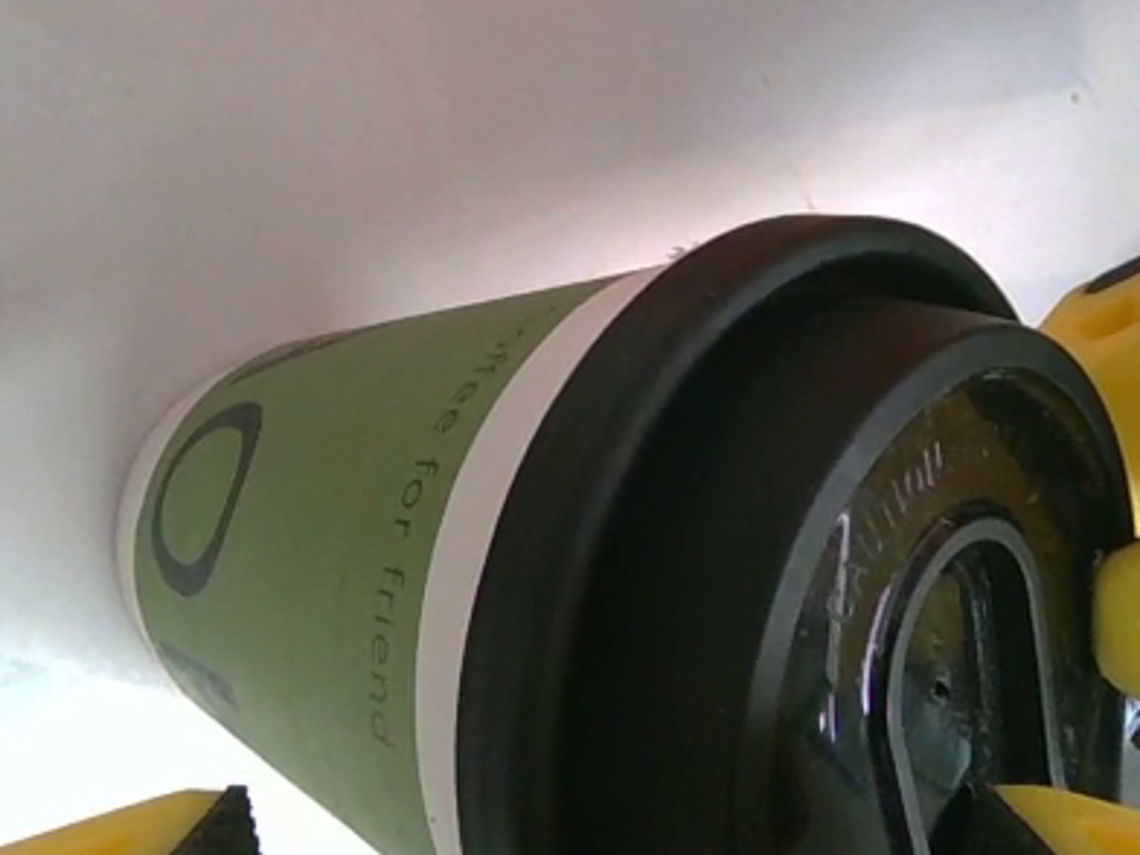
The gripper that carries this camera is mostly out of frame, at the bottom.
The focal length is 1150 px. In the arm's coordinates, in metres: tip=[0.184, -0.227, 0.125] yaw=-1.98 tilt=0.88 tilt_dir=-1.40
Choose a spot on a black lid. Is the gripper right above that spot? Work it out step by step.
Black lid: pixel (815, 501)
Where the gripper would land: (608, 845)
Error right in the image ~ 0.002 m
Error up in the image ~ 0.029 m
Image right, in the arm's axes = (cos(yaw), sin(yaw)) = (cos(-1.98), sin(-1.98)) = (-0.398, -0.917)
Image up, in the arm's axes = (-sin(yaw), cos(yaw)) = (0.917, -0.398)
Move = error right * image right + error up * image up = 0.002 * (-0.398, -0.917) + 0.029 * (0.917, -0.398) = (0.026, -0.013) m
New position = tip + move = (0.184, -0.227) + (0.026, -0.013) = (0.210, -0.240) m
Distance to move = sqrt(0.026**2 + (-0.013)**2) = 0.029 m
Lined up (within 0.02 m)? 0.029 >= 0.02, so no
